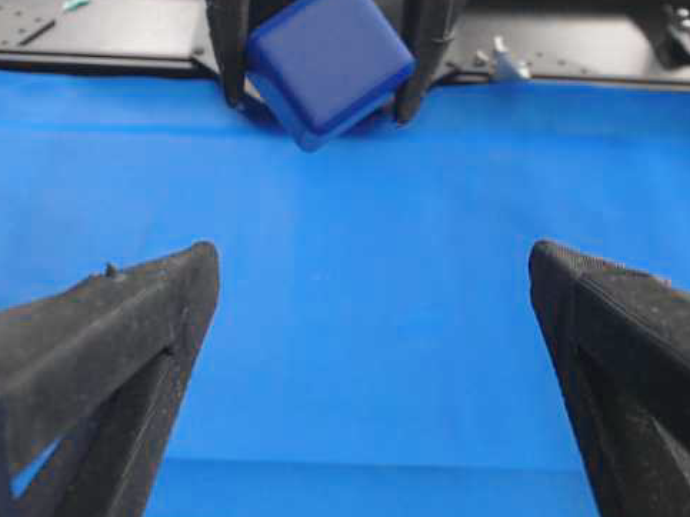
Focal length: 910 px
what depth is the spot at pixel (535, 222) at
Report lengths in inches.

22.7

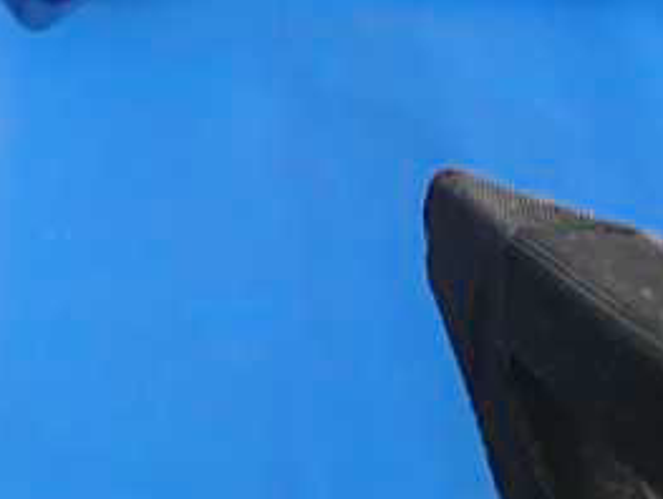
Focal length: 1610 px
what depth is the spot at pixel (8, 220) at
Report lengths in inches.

20.8

